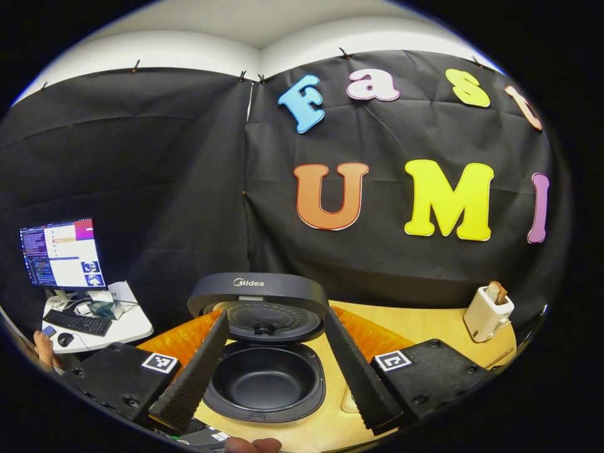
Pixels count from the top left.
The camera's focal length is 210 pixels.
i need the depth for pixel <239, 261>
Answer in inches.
39.8 in

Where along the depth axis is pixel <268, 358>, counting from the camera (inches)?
12.4 in

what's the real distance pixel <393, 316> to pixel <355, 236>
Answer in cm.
36.9 cm

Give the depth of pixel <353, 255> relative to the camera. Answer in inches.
28.1 in

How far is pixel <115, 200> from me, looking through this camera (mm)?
546 mm

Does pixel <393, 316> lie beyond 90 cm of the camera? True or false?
False

